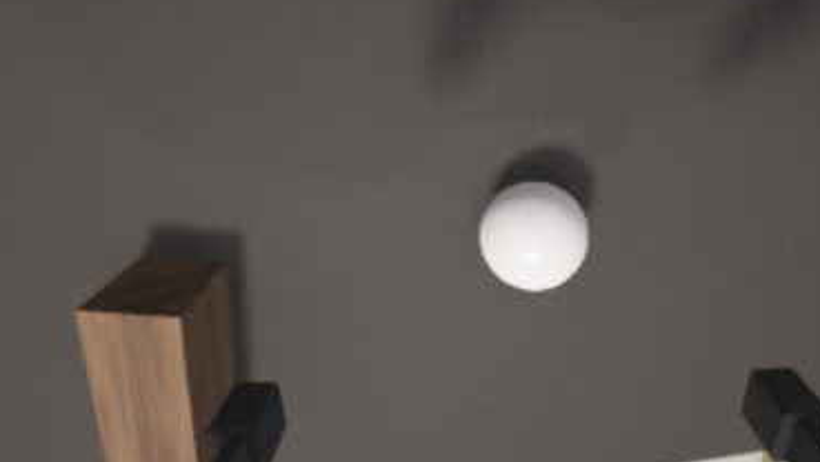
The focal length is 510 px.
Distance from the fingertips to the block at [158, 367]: 0.189 m.
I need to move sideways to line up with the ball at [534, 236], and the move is 0.017 m right.
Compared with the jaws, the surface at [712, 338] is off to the right.
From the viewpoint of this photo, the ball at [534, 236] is 0.215 m away.
